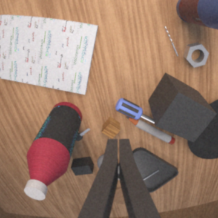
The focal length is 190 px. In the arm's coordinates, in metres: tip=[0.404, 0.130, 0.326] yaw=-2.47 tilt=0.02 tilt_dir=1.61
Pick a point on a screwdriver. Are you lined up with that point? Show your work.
Screwdriver: pixel (131, 109)
Going straight down, the gripper lands at: (119, 55)
Offset right in the image ≈ 0.022 m
Offset up in the image ≈ -0.096 m
Image right, in the arm's axes = (cos(yaw), sin(yaw)) = (cos(-2.47), sin(-2.47)) = (-0.783, -0.622)
Image up, in the arm's axes = (-sin(yaw), cos(yaw)) = (0.622, -0.783)
Move = offset right × image right + offset up × image up = 0.022 × (-0.783, -0.622) + (-0.096) × (0.622, -0.783) = (-0.077, 0.061) m
Target = tip + move = (0.404, 0.130) + (-0.077, 0.061) = (0.327, 0.191) m
Length of the move = √((-0.077)² + 0.061²) = 0.098 m
Lined up (within 0.02 m)? 0.098 ≥ 0.02, so no
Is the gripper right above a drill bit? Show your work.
Drill bit: pixel (172, 43)
Going straight down, the gripper lands at: (119, 55)
Offset right in the image ≈ 0.092 m
Offset up in the image ≈ 0.025 m
Image right, in the arm's axes = (cos(yaw), sin(yaw)) = (cos(-2.47), sin(-2.47)) = (-0.783, -0.622)
Image up, in the arm's axes = (-sin(yaw), cos(yaw)) = (0.622, -0.783)
Move = offset right × image right + offset up × image up = 0.092 × (-0.783, -0.622) + 0.025 × (0.622, -0.783) = (-0.056, -0.077) m
Target = tip + move = (0.404, 0.130) + (-0.056, -0.077) = (0.348, 0.053) m
Length of the move = √((-0.056)² + (-0.077)²) = 0.095 m
Lined up (within 0.02 m)? 0.095 ≥ 0.02, so no
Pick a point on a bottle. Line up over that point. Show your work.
Bottle: pixel (216, 13)
Going straight down, the gripper lands at: (119, 55)
Offset right in the image ≈ 0.104 m
Offset up in the image ≈ 0.085 m
Image right, in the arm's axes = (cos(yaw), sin(yaw)) = (cos(-2.47), sin(-2.47)) = (-0.783, -0.622)
Image up, in the arm's axes = (-sin(yaw), cos(yaw)) = (0.622, -0.783)
Move = offset right × image right + offset up × image up = 0.104 × (-0.783, -0.622) + 0.085 × (0.622, -0.783) = (-0.029, -0.131) m
Target = tip + move = (0.404, 0.130) + (-0.029, -0.131) = (0.375, -0.001) m
Length of the move = √((-0.029)² + (-0.131)²) = 0.134 m
Lined up already (within 0.02 m)? 0.134 ≥ 0.02, so no
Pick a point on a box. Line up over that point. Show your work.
Box: pixel (180, 108)
Going straight down, the gripper lands at: (119, 55)
Offset right in the image ≈ 0.090 m
Offset up in the image ≈ -0.057 m
Image right, in the arm's axes = (cos(yaw), sin(yaw)) = (cos(-2.47), sin(-2.47)) = (-0.783, -0.622)
Image up, in the arm's axes = (-sin(yaw), cos(yaw)) = (0.622, -0.783)
Move = offset right × image right + offset up × image up = 0.090 × (-0.783, -0.622) + (-0.057) × (0.622, -0.783) = (-0.106, -0.011) m
Target = tip + move = (0.404, 0.130) + (-0.106, -0.011) = (0.298, 0.119) m
Length of the move = √((-0.106)² + (-0.011)²) = 0.107 m
Lined up already (within 0.02 m)? 0.107 ≥ 0.02, so no
